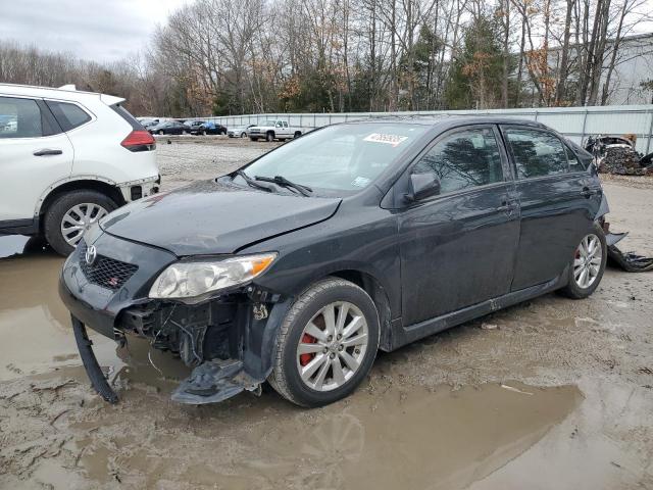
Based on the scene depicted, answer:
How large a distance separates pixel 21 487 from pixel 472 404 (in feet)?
7.65

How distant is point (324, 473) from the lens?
2.45m

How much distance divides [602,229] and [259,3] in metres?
61.7

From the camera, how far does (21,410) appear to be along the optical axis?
292cm

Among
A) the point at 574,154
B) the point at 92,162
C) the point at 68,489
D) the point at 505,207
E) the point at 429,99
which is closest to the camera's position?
the point at 68,489

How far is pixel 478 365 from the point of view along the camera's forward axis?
139 inches

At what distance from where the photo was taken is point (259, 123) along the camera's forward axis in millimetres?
40250

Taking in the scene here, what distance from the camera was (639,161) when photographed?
1650 cm

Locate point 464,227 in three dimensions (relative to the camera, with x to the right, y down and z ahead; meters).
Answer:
(0.93, -0.12, 3.54)

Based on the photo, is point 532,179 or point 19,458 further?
point 532,179

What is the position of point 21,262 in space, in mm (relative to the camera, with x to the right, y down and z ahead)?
(-3347, 196, 5789)

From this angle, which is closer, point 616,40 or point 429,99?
point 616,40

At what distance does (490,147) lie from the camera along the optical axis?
12.9ft

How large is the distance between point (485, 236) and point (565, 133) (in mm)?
20522

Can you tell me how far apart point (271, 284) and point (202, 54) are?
70.2 metres

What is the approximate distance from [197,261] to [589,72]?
35027 millimetres

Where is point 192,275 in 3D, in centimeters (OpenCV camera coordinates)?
(-67, 15, 261)

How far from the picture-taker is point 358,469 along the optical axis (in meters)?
2.48

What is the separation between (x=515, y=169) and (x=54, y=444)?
137 inches

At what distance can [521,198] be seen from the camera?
12.9 feet

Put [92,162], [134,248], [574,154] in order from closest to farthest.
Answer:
[134,248] → [574,154] → [92,162]

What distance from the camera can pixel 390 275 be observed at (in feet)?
10.4

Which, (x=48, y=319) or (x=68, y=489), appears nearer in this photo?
(x=68, y=489)
